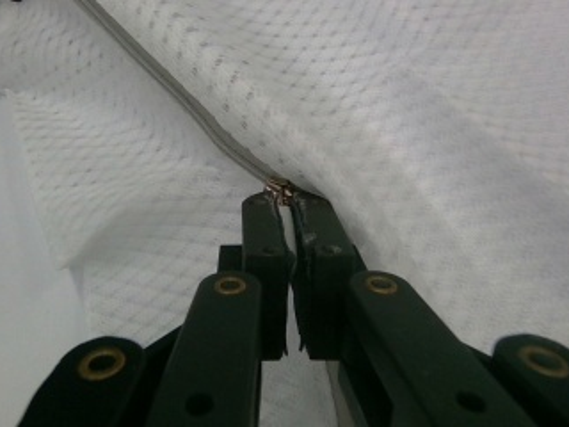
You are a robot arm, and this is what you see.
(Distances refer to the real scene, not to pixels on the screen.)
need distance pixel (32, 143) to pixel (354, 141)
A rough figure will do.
5in
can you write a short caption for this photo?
a robot gripper holds the pull of a zipper on white mesh fabric.
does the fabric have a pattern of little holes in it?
yes, it looks like mesh
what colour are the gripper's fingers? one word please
black
